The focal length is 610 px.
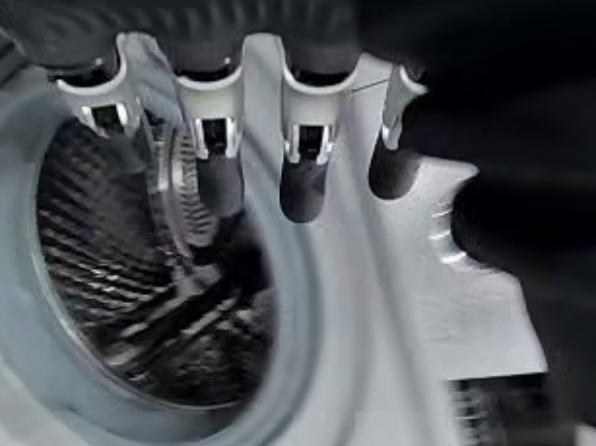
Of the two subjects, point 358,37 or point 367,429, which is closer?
point 358,37

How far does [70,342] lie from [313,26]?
53.2 centimetres

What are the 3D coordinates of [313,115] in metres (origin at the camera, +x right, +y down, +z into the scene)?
(0.004, -0.027, 0.161)

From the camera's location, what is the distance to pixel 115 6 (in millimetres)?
92

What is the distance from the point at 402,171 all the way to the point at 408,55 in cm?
10.0

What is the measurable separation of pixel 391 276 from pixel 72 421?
34.5 cm

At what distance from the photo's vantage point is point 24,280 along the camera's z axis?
548 millimetres

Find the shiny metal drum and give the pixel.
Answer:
(150,266)

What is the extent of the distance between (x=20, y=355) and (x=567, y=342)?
558mm

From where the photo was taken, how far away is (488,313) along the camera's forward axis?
34.2cm

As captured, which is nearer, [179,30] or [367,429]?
[179,30]

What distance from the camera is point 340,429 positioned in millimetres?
408

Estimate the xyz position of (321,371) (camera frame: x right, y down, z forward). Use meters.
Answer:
(0.015, 0.102, 0.403)

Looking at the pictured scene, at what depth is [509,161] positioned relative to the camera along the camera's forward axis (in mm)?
64

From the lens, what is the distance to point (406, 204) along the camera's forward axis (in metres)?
0.34

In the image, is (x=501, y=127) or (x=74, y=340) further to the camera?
(x=74, y=340)

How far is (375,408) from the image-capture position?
0.39 meters

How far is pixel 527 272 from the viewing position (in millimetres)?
68
